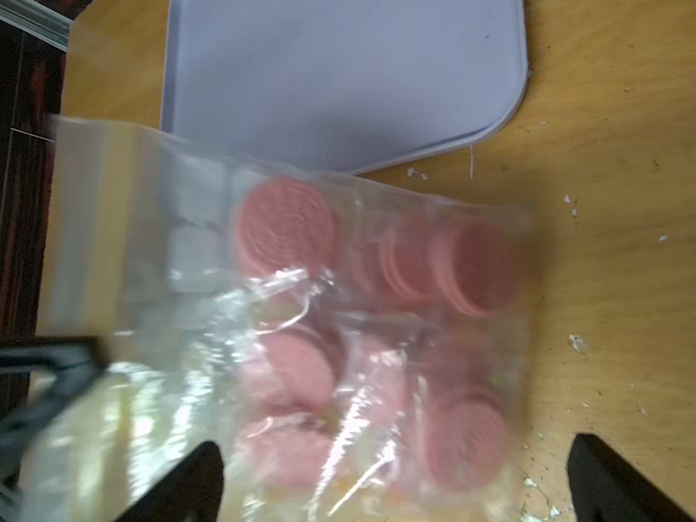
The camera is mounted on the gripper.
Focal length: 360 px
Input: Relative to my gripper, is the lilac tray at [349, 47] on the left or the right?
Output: left
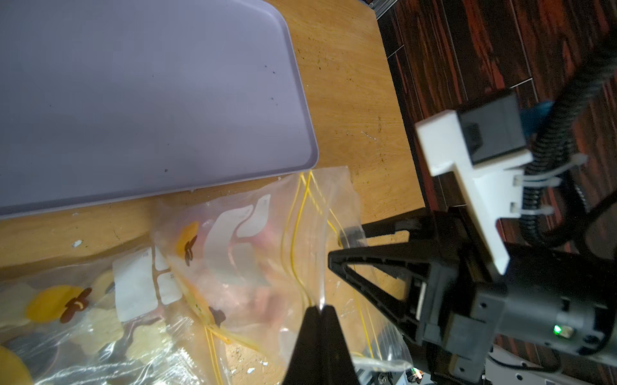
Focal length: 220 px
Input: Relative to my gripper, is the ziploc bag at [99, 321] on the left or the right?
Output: left
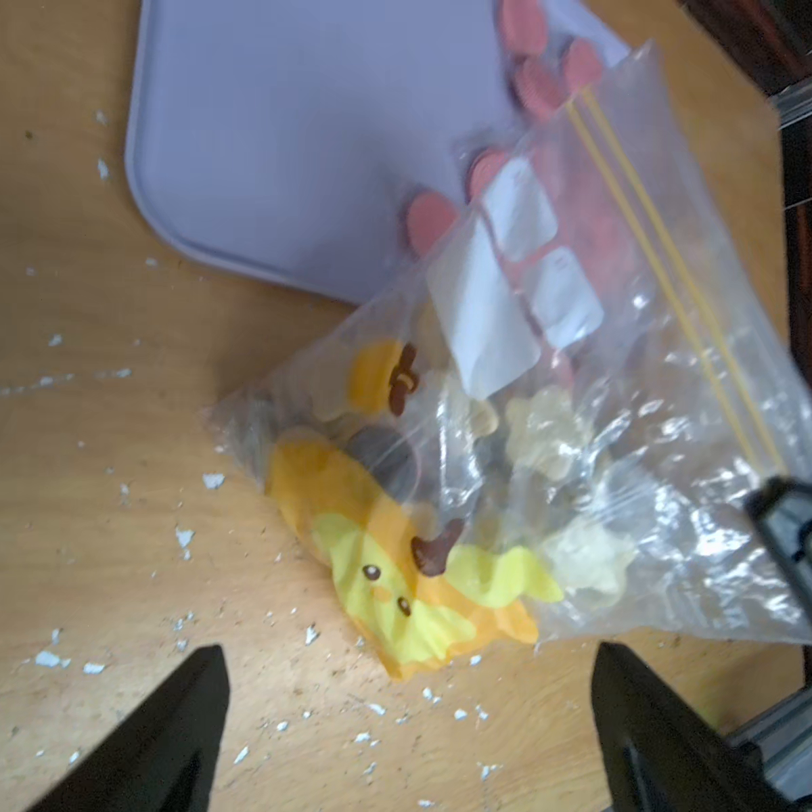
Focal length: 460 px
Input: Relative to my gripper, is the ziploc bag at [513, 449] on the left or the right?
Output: right
